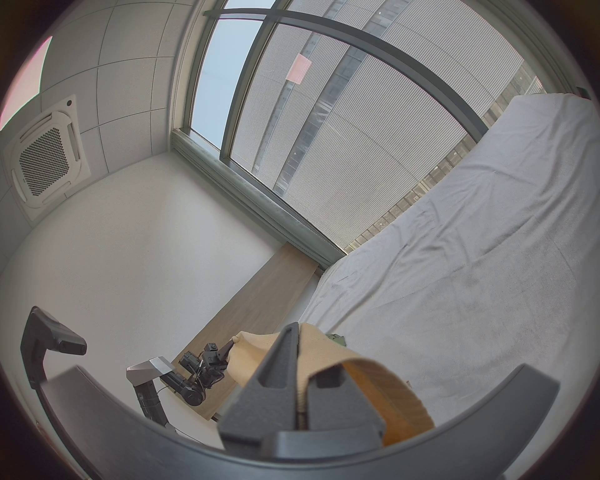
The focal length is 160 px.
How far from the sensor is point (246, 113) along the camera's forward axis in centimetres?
123.5

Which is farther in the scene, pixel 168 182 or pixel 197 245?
pixel 168 182

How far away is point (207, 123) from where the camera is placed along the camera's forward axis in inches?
58.80

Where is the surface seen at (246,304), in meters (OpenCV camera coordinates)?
(-0.392, 0.464, 1.101)

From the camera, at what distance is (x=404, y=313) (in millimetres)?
406

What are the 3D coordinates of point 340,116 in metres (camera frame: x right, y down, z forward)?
(0.277, -0.860, 0.938)

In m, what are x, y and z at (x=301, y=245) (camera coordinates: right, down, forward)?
(0.013, 0.046, 1.511)

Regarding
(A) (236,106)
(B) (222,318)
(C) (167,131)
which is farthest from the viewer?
(C) (167,131)

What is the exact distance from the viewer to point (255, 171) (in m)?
1.563

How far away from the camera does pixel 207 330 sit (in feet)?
2.919

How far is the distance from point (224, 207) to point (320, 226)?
1.013 m

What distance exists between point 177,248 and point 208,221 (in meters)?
0.399

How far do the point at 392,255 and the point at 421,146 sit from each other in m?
0.752

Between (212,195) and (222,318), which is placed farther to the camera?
(212,195)

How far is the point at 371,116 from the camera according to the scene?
0.849 meters

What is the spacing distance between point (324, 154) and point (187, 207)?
4.508 feet

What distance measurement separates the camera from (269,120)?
118.7 cm

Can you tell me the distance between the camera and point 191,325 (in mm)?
888

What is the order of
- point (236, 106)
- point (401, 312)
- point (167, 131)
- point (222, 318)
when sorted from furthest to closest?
point (167, 131)
point (236, 106)
point (222, 318)
point (401, 312)

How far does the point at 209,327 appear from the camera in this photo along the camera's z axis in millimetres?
902

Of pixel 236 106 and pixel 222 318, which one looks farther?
pixel 236 106

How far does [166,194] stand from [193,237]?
0.664 metres

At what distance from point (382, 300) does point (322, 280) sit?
85.3cm
